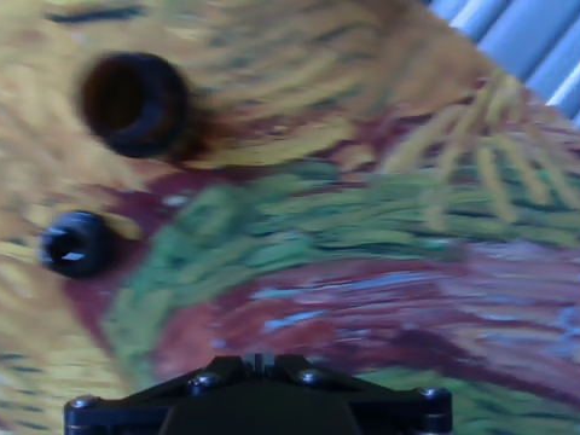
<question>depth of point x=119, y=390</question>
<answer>Approximately 36.8 centimetres</answer>
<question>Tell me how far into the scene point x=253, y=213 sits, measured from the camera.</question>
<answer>Approximately 35.7 centimetres</answer>
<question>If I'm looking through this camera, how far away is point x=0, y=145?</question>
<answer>Approximately 35.5 centimetres</answer>
